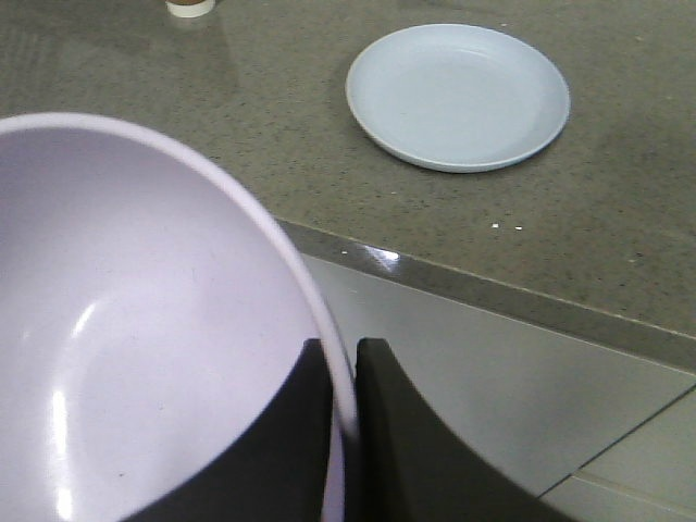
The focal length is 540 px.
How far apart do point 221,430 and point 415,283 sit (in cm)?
33.8

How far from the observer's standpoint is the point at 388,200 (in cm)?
48.7

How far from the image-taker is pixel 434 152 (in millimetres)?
508

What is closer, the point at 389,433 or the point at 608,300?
the point at 389,433

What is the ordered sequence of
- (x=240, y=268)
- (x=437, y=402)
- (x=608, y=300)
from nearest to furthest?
(x=240, y=268) < (x=608, y=300) < (x=437, y=402)

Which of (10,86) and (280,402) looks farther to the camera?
(10,86)

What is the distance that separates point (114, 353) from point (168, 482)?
0.129 feet

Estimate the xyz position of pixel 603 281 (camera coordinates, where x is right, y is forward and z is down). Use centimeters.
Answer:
(20.4, 43.7, 3.0)

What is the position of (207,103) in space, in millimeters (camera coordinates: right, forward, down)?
(-147, 561, -145)

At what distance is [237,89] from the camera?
575mm

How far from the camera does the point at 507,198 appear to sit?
486mm

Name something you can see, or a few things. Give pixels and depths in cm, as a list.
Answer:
- pale blue plate [457,97]: 55.8 cm
- lavender bowl [132,327]: 15.8 cm

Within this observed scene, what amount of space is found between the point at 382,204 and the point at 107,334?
346 mm

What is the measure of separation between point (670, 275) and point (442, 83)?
0.933 feet

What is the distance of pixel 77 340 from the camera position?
0.162 m

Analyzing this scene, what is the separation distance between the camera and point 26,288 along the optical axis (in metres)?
0.160

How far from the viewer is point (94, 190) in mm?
147

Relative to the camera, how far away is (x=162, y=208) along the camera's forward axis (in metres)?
0.142
